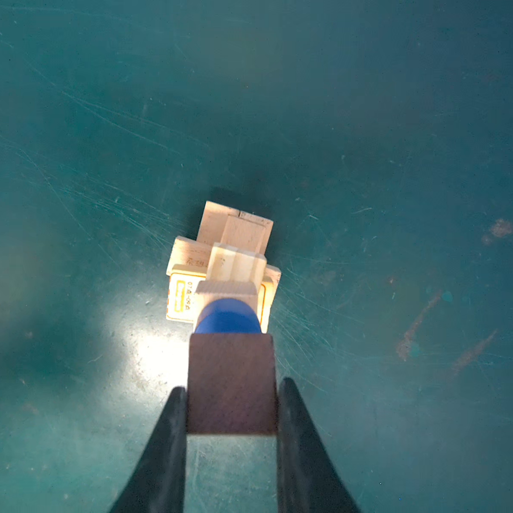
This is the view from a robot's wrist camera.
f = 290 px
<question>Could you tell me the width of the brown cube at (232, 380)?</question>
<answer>Approximately 2.6 centimeters.</answer>
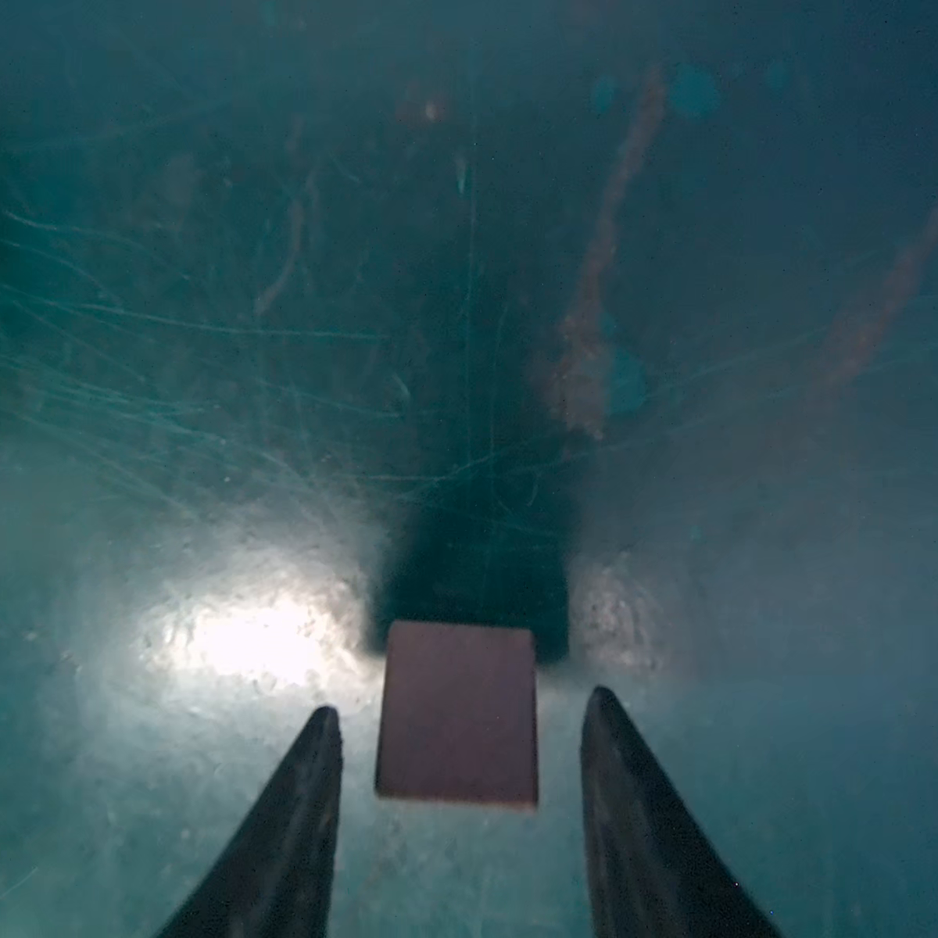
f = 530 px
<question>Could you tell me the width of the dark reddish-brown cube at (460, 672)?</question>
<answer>Approximately 2.8 centimeters.</answer>
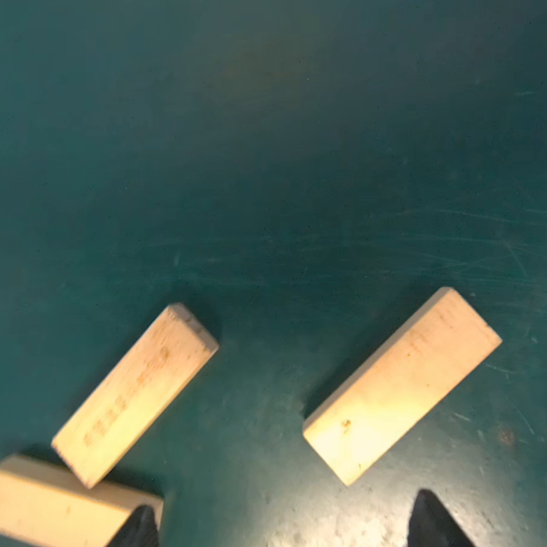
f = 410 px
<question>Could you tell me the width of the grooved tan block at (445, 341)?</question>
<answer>Approximately 2.7 centimeters.</answer>
